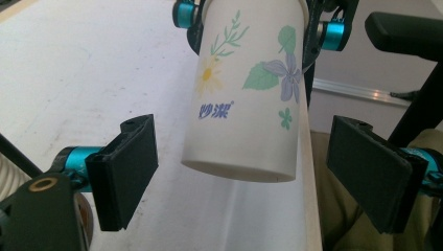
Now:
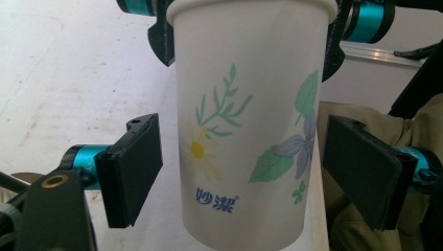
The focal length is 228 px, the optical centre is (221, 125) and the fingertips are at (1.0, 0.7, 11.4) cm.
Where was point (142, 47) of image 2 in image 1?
[158, 76]
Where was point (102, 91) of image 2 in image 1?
[120, 111]
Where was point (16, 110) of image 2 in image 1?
[43, 124]
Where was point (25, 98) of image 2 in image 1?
[52, 115]
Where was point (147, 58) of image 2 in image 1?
[162, 85]
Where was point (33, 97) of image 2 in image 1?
[59, 114]
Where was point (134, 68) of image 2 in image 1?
[149, 93]
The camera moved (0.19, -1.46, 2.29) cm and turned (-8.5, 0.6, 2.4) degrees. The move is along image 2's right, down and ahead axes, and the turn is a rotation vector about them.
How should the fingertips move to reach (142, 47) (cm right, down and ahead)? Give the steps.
Match in image 1: (158, 76)
Lens distortion: small
Without the rotation = (158, 76) rotated by (8.5, -0.6, -2.4) degrees = (150, 42)
Disparity in x = 150 - 142 = 8 px, too small to triangulate
Depth: about 27.5 cm
Right of the camera = (x - centre x) * depth / focal length = (142 - 221) * 27.5 / 228 = -9.5 cm
Down from the camera = (y - centre y) * depth / focal length = (47 - 125) * 27.5 / 228 = -9.4 cm
From the fingertips = (right, down, depth) - fingertips = (-9.5, -9.4, 27.5) - (1.0, 0.7, 11.4) = (-10.5, -10.1, 16.1) cm
Between the fingers? no
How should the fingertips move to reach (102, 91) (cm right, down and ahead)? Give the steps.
Match in image 1: (120, 111)
Lens distortion: small
Without the rotation = (120, 111) rotated by (8.5, -0.6, -2.4) degrees = (114, 81)
Disparity in x = 114 - 102 = 12 px
Pixels from centre = 114 - 221 = -107 px
Depth = (focal length * move right - pixels from centre * move ahead) / disparity = (228 * 0.19 - (-107) * 2.29) / 12 = (43.32 - (-245.03)) / 12 = 288.35 / 12 = 24.0 cm
Right of the camera = (x - centre x) * depth / focal length = (102 - 221) * 24.0 / 228 = -12.5 cm
Down from the camera = (y - centre y) * depth / focal length = (91 - 125) * 24.0 / 228 = -3.6 cm
From the fingertips = (right, down, depth) - fingertips = (-12.5, -3.6, 24.0) - (1.0, 0.7, 11.4) = (-13.5, -4.3, 12.6) cm
Between the fingers? no
